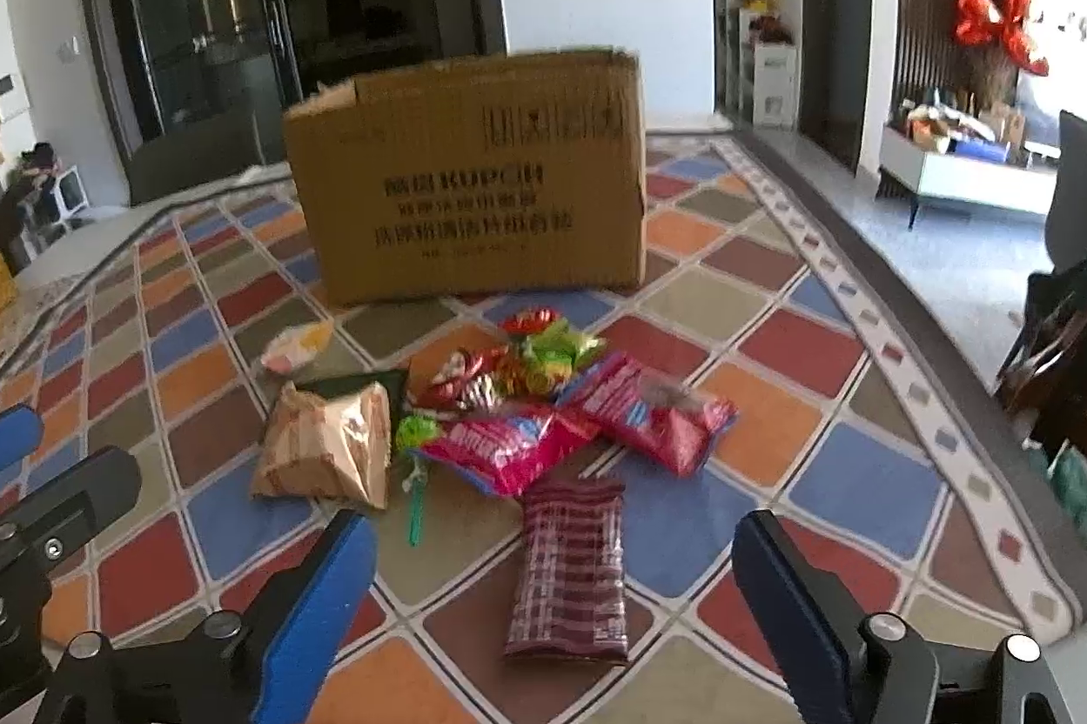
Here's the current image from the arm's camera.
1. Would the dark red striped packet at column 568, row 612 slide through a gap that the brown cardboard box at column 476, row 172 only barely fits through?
Yes
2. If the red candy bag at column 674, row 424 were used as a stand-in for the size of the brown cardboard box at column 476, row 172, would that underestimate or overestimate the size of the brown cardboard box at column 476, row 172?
Underestimate
